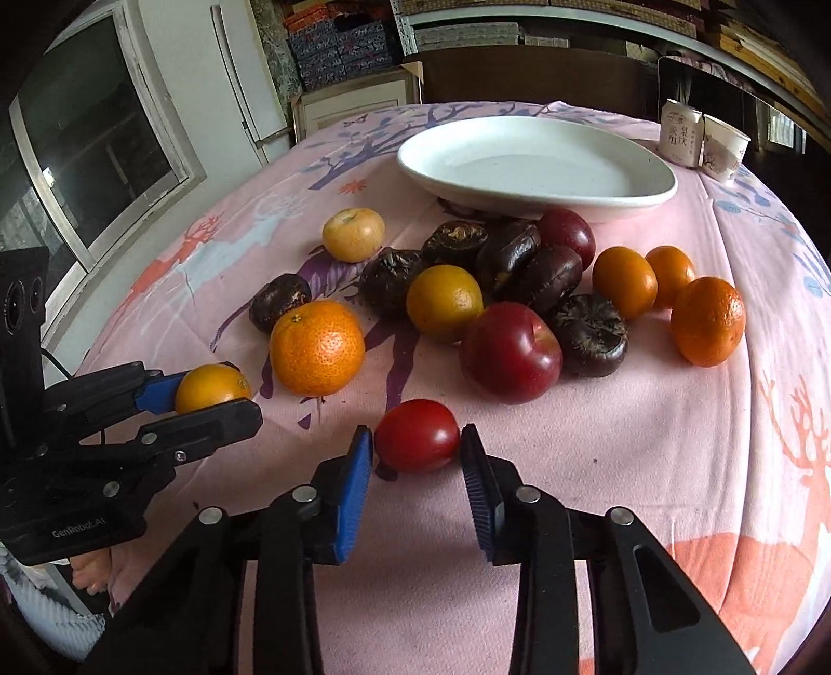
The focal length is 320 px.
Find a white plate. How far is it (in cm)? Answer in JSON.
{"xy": [497, 165], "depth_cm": 26.4}
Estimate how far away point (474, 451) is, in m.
0.10
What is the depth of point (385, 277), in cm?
16.3
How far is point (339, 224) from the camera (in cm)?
19.7
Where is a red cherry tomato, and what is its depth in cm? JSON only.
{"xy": [416, 436], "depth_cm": 10.8}
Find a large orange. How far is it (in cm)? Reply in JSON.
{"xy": [316, 350], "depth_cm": 12.9}
